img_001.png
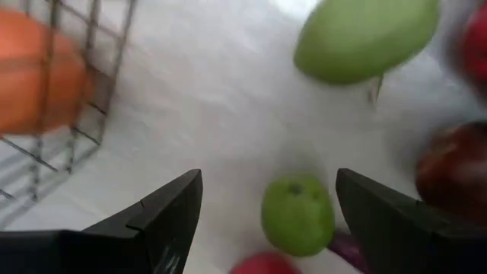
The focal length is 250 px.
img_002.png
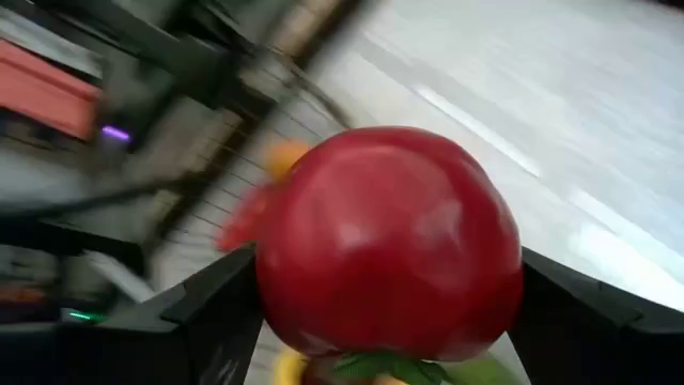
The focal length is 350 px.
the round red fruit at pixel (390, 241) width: 61 mm.
